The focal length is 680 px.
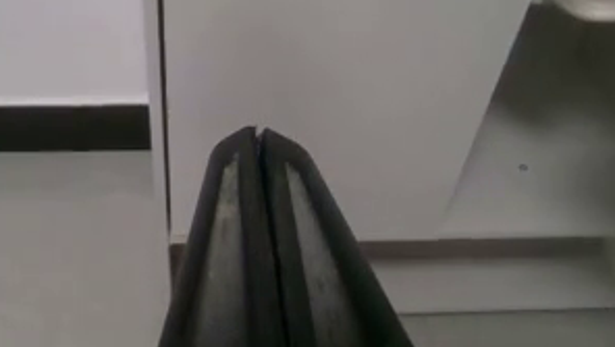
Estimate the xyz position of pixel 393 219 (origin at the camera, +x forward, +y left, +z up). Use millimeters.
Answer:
(715, -84, -46)

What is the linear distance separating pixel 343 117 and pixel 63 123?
501mm

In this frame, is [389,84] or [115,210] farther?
[115,210]

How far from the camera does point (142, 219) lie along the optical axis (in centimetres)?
90.2

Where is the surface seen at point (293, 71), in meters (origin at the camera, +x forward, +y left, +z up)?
(0.552, 0.013, 0.082)

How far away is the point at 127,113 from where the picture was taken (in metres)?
0.94

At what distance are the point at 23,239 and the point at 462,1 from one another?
620 mm

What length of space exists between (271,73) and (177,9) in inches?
3.83

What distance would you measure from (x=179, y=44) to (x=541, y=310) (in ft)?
2.01

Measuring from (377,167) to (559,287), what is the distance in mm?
379

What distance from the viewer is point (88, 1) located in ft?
2.69

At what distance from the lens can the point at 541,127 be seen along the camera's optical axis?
88.2 centimetres

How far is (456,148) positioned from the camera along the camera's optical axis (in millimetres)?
652

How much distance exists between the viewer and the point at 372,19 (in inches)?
20.90

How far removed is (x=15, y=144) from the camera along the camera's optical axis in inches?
37.01

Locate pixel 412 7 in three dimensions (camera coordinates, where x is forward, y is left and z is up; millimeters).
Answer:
(531, -76, 125)

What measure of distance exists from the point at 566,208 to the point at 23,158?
2.330 ft

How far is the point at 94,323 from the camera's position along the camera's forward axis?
79.2 centimetres

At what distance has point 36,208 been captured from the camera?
88.8 cm

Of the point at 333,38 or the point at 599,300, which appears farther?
the point at 599,300
